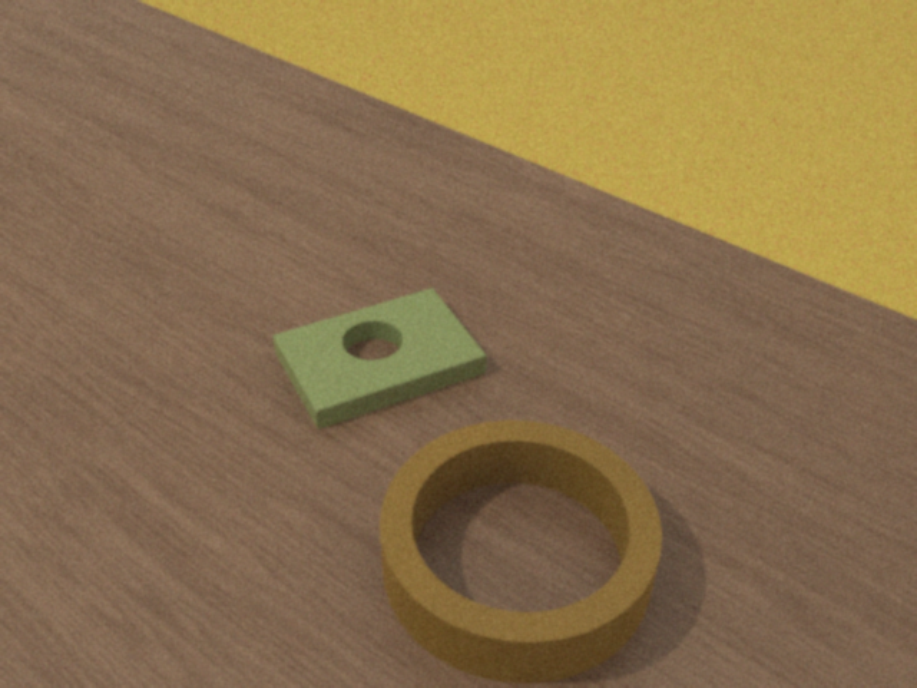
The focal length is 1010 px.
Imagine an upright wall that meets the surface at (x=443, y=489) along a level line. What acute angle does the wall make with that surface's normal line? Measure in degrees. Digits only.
90

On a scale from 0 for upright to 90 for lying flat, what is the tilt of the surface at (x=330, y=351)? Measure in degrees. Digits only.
90

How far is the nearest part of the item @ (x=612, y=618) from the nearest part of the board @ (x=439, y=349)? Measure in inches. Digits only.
2

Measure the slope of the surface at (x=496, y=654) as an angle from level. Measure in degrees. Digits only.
90

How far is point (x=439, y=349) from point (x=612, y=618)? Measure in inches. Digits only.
6

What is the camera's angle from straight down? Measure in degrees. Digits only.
49

